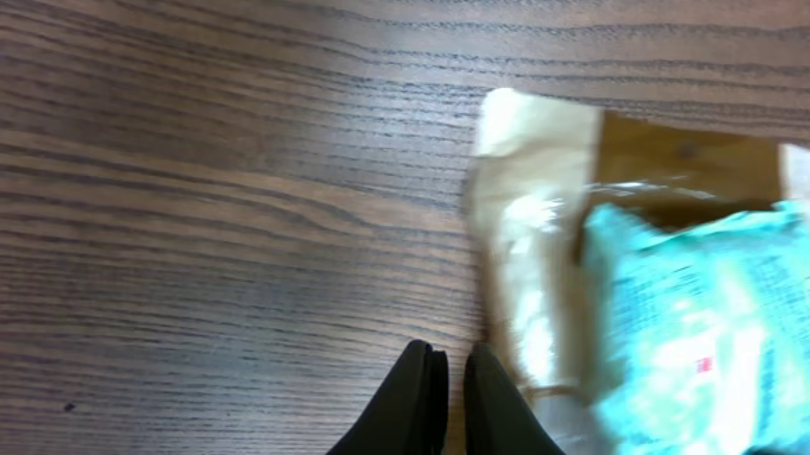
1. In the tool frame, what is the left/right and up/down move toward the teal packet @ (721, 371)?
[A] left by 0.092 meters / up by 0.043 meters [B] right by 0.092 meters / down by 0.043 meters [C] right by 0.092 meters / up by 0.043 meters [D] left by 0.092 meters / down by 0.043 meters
[B] right by 0.092 meters / down by 0.043 meters
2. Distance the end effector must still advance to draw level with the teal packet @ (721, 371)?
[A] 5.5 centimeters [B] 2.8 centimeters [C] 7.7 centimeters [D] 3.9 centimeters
[D] 3.9 centimeters
